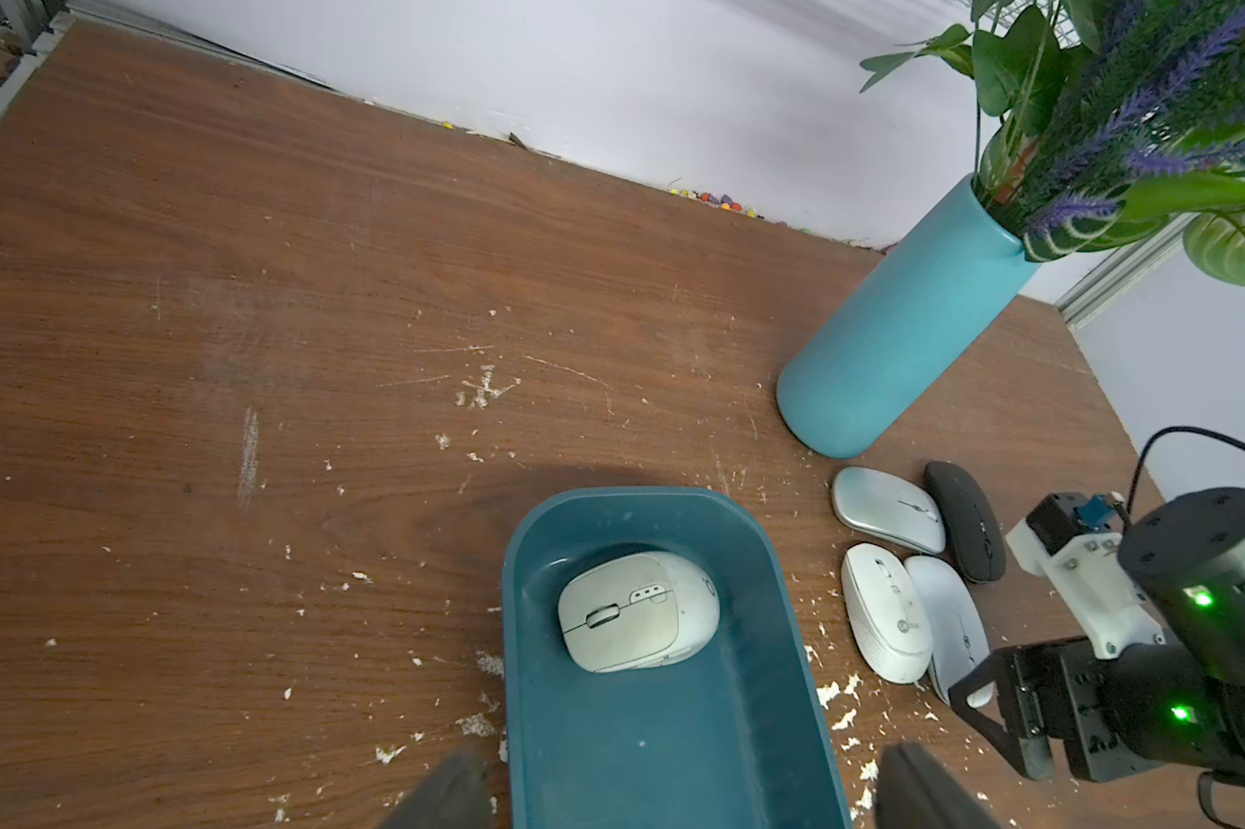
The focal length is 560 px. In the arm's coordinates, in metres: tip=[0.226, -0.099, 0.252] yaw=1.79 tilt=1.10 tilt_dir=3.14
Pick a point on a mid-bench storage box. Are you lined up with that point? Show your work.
Mid-bench storage box: pixel (645, 795)
Going straight down, the gripper lands at: (505, 824)
Gap right in the picture ≈ 0.083 m
Gap up in the picture ≈ 0.016 m
Picture right, in the arm's axes = (cos(yaw), sin(yaw)) = (cos(1.79), sin(1.79)) = (-0.217, 0.976)
Picture up, in the arm's axes = (-sin(yaw), cos(yaw)) = (-0.976, -0.217)
Move = gap right * picture right + gap up * picture up = 0.083 * (-0.217, 0.976) + 0.016 * (-0.976, -0.217) = (-0.034, 0.078) m
Target = tip + move = (0.226, -0.099) + (-0.034, 0.078) = (0.192, -0.021) m
Distance to move = sqrt((-0.034)^2 + 0.078^2) = 0.085 m
Lined up (within 0.02 m)? 0.085 >= 0.02, so no
